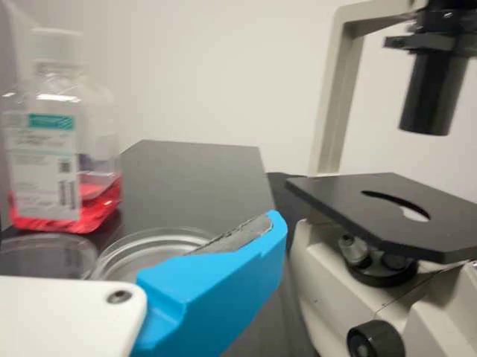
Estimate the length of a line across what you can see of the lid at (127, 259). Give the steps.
Physical span ≈ 8.7 cm
Edges: (94, 278), (187, 227)
Apparent span = √((187 - 94)² + (278 - 227)²) = 106 px
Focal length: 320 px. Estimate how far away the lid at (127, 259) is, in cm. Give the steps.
Depth = focal length × physical span / apparent span = 320 × 8.7 / 106 = 26.3 cm
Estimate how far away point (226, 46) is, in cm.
104.2
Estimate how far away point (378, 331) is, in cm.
29.6
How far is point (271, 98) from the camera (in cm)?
108.6
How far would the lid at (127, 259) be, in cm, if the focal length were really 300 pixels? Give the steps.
Depth = focal length × physical span / apparent span = 300 × 8.7 / 106 = 24.6 cm
